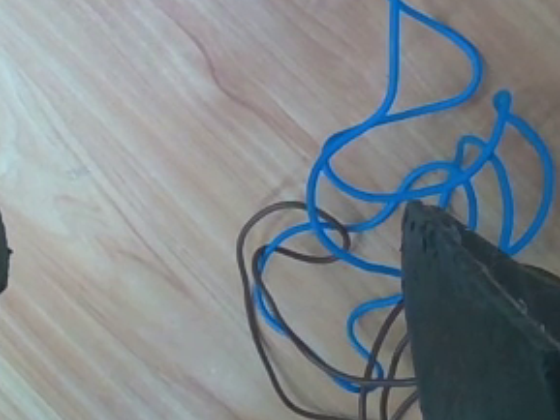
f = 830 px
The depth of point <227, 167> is 241mm.
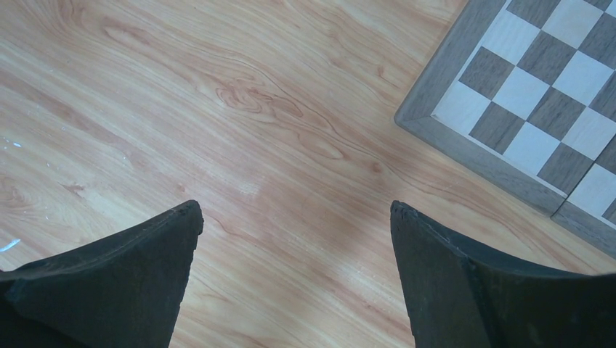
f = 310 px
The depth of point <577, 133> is 233mm.
